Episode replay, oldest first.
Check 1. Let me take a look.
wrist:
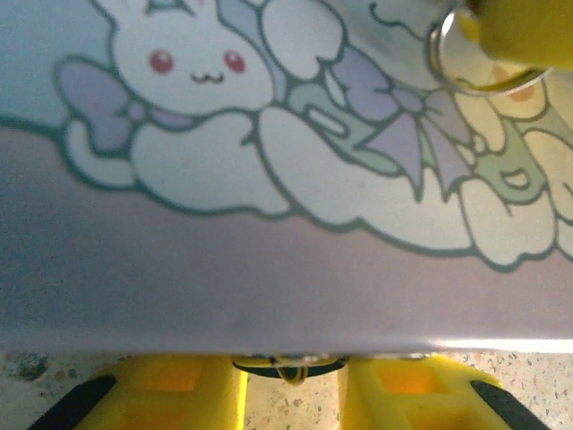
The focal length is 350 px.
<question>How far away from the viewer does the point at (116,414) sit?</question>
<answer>0.054 m or so.</answer>
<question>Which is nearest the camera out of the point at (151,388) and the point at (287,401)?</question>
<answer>The point at (151,388) is nearer.</answer>
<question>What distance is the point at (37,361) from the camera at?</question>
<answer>About 0.078 m.</answer>
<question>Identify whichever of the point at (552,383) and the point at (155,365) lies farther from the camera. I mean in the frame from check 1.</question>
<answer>The point at (552,383) is deeper.</answer>
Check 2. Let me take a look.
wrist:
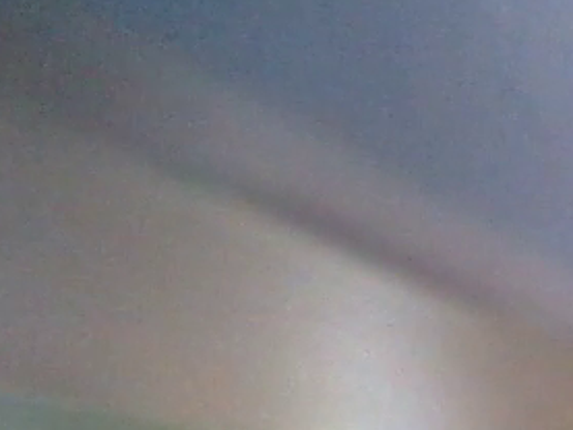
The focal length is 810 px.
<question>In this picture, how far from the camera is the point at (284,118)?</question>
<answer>0.034 m from the camera.</answer>
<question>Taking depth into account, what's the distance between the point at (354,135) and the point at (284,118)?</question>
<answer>0.003 m</answer>
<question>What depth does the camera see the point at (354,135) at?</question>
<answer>Around 0.036 m.</answer>
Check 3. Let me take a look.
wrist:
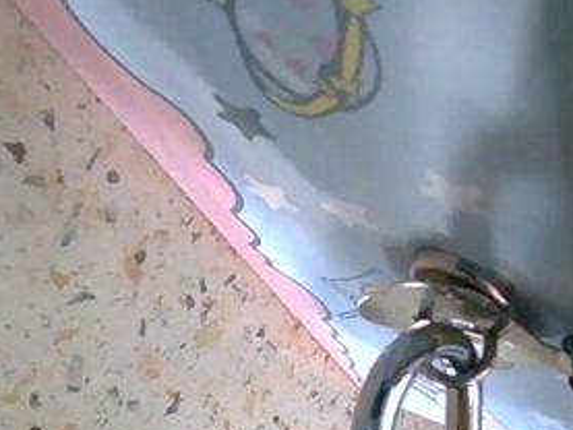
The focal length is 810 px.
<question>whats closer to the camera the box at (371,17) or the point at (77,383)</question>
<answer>Should be the box at (371,17).</answer>
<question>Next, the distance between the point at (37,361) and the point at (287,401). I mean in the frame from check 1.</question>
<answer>My estimate is 0.064 m.</answer>
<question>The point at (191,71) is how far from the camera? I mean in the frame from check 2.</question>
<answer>Maybe 0.033 m.</answer>
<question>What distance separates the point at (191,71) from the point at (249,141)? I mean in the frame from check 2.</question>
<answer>~0.003 m</answer>
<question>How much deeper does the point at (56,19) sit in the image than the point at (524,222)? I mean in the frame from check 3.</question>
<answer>It's 0.022 m farther away.</answer>
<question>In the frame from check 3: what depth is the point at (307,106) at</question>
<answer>Around 0.067 m.</answer>
